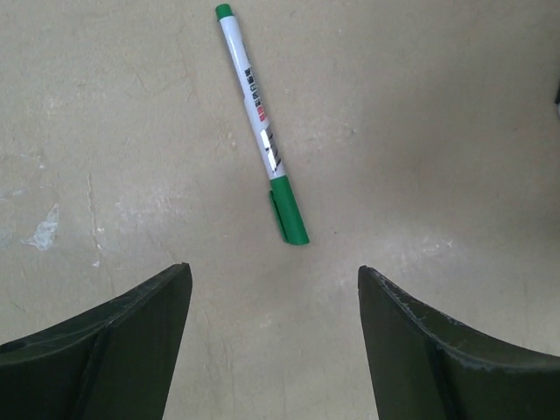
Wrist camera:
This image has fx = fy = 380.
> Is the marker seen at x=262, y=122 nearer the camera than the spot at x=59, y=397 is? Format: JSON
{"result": false}
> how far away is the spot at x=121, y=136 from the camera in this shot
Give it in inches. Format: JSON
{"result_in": 8.7}
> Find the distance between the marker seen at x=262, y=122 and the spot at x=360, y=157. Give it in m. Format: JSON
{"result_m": 0.063}
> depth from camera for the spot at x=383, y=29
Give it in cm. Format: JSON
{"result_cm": 21.9}
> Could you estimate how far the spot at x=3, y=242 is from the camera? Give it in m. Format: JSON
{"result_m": 0.225}
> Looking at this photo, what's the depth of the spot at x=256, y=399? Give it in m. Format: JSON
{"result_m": 0.238}
